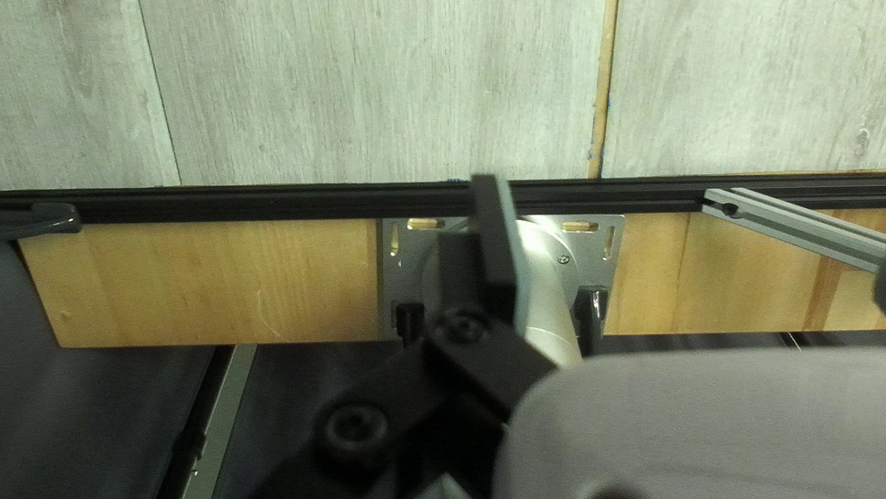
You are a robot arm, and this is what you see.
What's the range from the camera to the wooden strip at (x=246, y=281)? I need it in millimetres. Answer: 556 millimetres.
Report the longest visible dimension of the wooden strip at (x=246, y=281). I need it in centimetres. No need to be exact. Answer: 28 centimetres.
